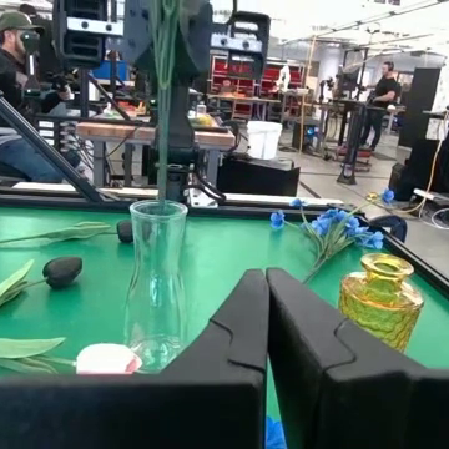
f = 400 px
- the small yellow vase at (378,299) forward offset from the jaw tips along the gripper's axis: 20.9 cm
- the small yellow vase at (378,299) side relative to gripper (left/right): Right
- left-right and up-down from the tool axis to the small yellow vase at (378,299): 12.9 cm right and 13.2 cm down
